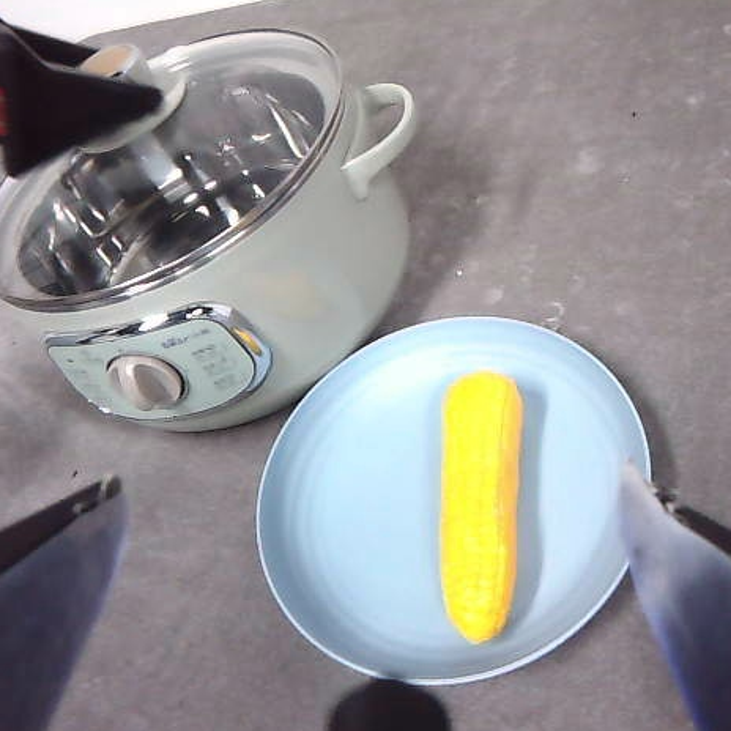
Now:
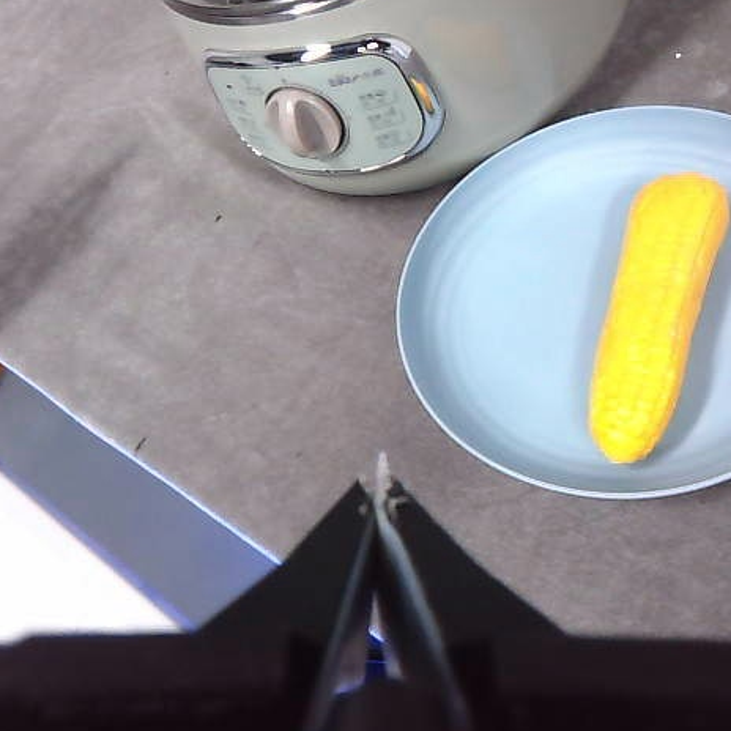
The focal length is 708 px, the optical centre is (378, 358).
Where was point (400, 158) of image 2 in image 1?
[240, 394]
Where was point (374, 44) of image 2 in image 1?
[198, 310]
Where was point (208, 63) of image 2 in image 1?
[48, 344]
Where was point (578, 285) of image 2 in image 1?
[417, 479]
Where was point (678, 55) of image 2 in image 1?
[459, 273]
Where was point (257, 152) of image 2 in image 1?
[105, 409]
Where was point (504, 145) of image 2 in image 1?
[332, 366]
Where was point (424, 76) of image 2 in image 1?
[247, 326]
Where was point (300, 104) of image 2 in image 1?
[138, 367]
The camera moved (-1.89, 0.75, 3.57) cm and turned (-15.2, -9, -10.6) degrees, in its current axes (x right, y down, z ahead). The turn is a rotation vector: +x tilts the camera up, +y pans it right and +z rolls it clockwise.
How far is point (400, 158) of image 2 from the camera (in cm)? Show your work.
Match in image 1: (240, 394)
Lens distortion: small
Without the rotation = (240, 394) rotated by (15.2, 9, 10.6) degrees = (364, 189)
Shift in x = 364 - 400 = -36 px
Pixels from centre = 364 - 378 = -14 px
Depth = (focal length · move right - pixels from centre · move ahead) / shift = (708 · (-1.89) - (-14) · 3.57) / (-36) = (-1338.12 - (-49.98)) / (-36) = -1288.14 / (-36) = 35.8 cm
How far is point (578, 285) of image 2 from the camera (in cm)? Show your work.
Match in image 1: (417, 479)
Lens distortion: small
Without the rotation = (417, 479) rotated by (15.2, 9, 10.6) degrees = (524, 307)
Shift in x = 524 - 578 = -54 px
Pixels from centre = 524 - 378 = 146 px
Depth = (focal length · move right - pixels from centre · move ahead) / shift = (708 · (-1.89) - 146 · 3.57) / (-54) = (-1338.12 - 521.22) / (-54) = -1859.34 / (-54) = 34.4 cm
